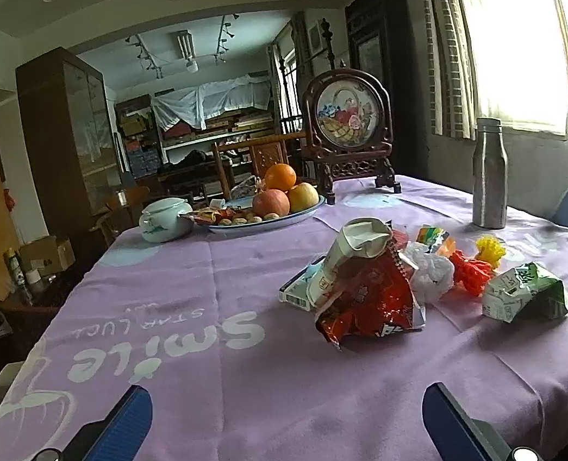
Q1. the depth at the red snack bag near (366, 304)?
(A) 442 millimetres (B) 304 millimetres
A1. (B)

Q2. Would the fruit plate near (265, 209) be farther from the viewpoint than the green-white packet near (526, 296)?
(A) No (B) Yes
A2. (B)

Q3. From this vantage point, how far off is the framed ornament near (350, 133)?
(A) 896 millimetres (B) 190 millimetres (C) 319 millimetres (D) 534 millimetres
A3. (A)

